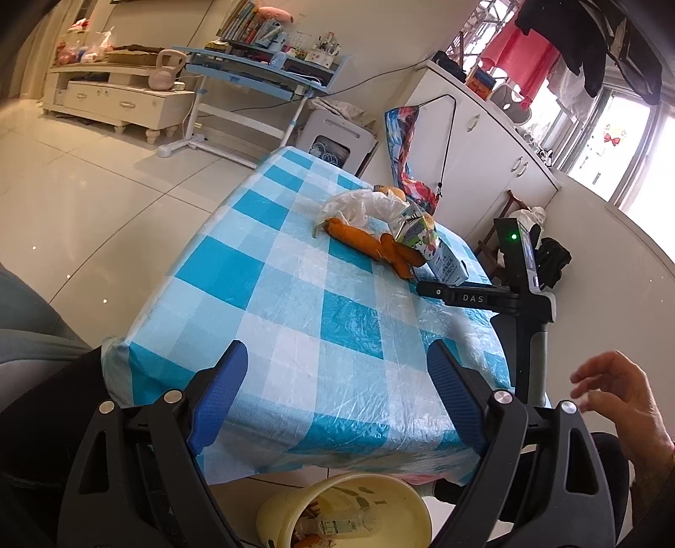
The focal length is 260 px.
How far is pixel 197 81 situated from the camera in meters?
1.038

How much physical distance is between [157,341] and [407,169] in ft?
4.461

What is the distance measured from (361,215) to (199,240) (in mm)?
189

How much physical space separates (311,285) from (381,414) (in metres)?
0.117

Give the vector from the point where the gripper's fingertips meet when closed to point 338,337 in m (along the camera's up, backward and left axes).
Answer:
(-0.013, -0.058, -0.002)

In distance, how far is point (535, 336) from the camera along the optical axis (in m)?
0.205

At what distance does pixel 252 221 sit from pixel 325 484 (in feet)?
1.009

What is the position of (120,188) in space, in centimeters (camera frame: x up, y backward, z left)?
(34.7, -73.9, 87.5)

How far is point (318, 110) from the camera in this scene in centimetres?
110.5

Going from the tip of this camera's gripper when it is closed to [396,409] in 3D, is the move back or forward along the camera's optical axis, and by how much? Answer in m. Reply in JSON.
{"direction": "forward", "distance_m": 0.030}

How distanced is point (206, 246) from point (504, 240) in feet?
0.924

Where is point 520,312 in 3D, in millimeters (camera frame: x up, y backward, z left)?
(-38, -210, -185)

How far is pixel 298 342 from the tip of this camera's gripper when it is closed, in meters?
0.046

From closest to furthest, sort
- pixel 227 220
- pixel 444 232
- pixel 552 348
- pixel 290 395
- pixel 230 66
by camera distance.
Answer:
pixel 290 395 < pixel 227 220 < pixel 444 232 < pixel 230 66 < pixel 552 348

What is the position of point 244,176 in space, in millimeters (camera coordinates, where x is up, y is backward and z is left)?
(517, -1251, 485)

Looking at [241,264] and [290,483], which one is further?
[290,483]

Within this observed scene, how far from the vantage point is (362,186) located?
49.9 cm

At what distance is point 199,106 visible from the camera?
1.087m

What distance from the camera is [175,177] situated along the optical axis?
96.1 centimetres

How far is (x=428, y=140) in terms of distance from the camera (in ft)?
3.833

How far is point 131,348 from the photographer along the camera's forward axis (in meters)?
0.103

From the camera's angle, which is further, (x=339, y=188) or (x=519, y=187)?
(x=519, y=187)

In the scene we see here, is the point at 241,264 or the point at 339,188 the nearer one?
the point at 241,264

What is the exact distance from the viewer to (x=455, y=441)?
16.2 centimetres

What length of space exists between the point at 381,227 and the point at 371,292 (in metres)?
0.166

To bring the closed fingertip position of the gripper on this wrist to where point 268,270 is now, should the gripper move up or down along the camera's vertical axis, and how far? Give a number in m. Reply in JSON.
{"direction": "up", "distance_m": 0.038}

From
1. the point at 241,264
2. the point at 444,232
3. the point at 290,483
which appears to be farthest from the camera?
the point at 444,232
